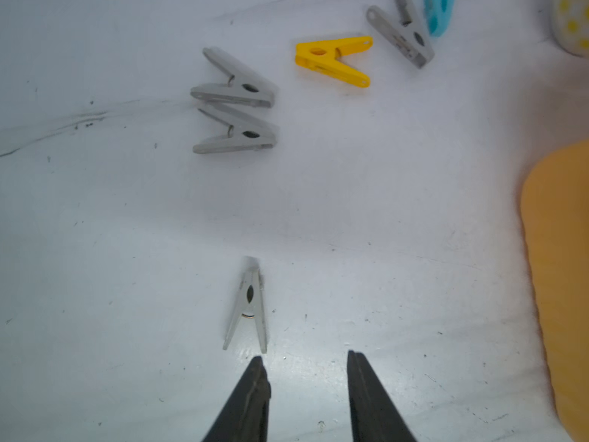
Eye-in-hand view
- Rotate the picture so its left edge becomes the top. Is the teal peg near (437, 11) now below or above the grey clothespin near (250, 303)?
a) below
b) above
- a
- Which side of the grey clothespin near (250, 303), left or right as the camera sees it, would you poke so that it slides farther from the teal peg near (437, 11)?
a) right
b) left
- a
